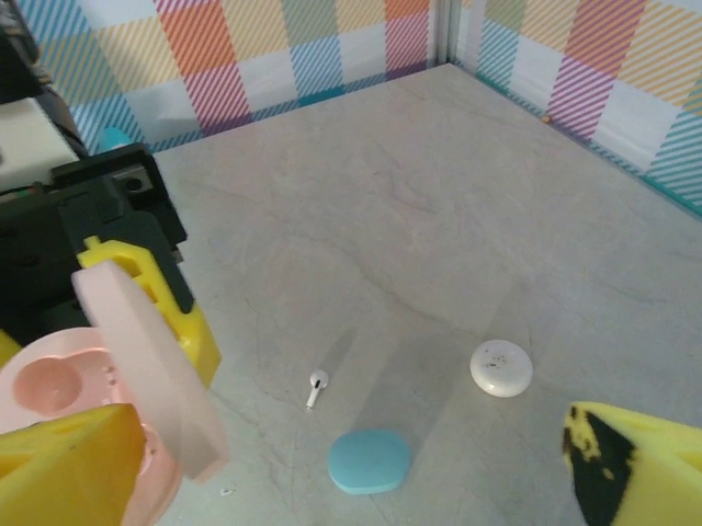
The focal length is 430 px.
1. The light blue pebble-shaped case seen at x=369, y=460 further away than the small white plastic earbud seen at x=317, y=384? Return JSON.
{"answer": false}
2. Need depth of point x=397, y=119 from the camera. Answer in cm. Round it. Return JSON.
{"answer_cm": 65}
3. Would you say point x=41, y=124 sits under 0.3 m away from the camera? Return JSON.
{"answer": true}
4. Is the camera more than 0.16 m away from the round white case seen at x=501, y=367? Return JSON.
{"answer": true}
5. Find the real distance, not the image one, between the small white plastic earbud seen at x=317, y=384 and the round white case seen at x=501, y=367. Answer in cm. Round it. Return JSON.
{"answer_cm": 15}
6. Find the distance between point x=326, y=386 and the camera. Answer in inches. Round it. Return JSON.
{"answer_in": 15}
